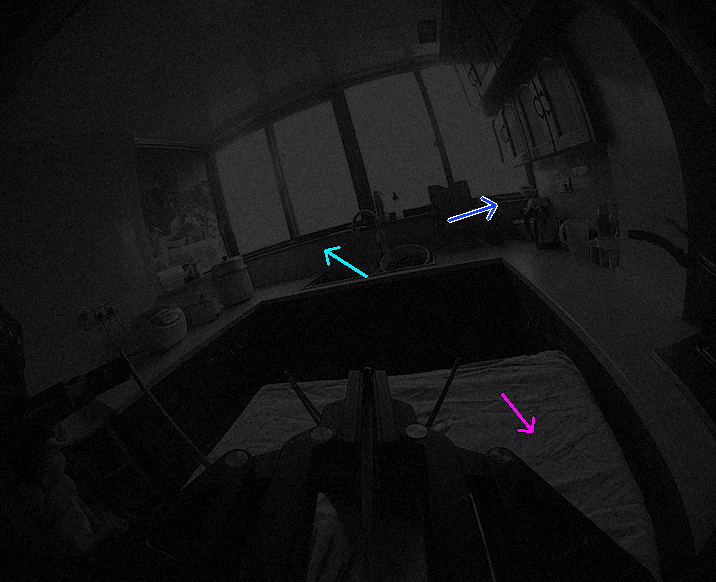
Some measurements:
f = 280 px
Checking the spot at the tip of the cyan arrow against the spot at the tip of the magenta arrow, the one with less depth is the spot at the tip of the magenta arrow.
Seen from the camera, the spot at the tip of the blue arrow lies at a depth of 5 feet.
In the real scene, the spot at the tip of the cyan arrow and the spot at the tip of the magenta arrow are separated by 6 feet, point to point.
